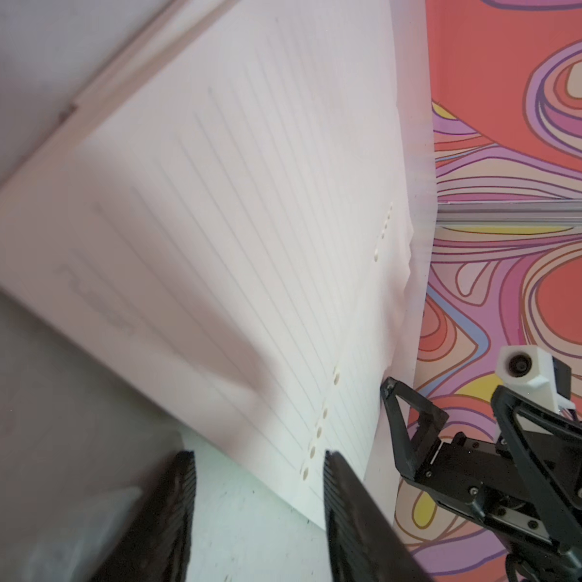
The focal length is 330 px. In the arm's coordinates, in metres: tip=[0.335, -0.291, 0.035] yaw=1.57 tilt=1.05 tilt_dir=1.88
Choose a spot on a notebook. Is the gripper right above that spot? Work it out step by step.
Notebook: at (162, 211)
Where the gripper would land: (217, 453)
Gap right in the picture ≈ -0.018 m
Gap up in the picture ≈ 0.070 m
Picture right, in the arm's axes = (cos(yaw), sin(yaw)) = (cos(1.57), sin(1.57)) = (0.001, 1.000)
Picture up, in the arm's axes = (-sin(yaw), cos(yaw)) = (-1.000, 0.001)
Move = gap right × picture right + gap up × picture up = -0.018 × (0.001, 1.000) + 0.070 × (-1.000, 0.001) = (-0.070, -0.018) m
Goal = tip + move = (0.335, -0.291) + (-0.070, -0.018) = (0.265, -0.309) m
Distance to move = √((-0.070)² + (-0.018)²) = 0.072 m
Lined up (within 0.02 m)? 0.072 ≥ 0.02, so no
